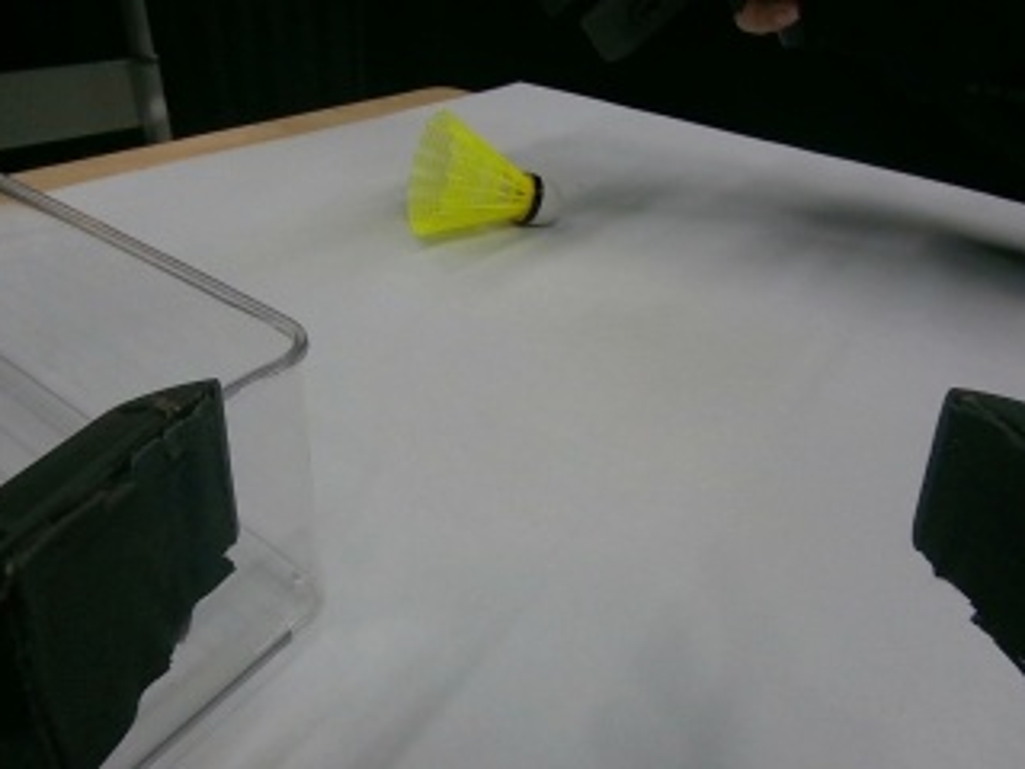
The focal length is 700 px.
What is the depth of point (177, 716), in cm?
14.5
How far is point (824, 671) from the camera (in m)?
0.176
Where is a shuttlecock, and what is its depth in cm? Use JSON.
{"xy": [472, 190], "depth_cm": 35.8}
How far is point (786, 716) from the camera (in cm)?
16.5
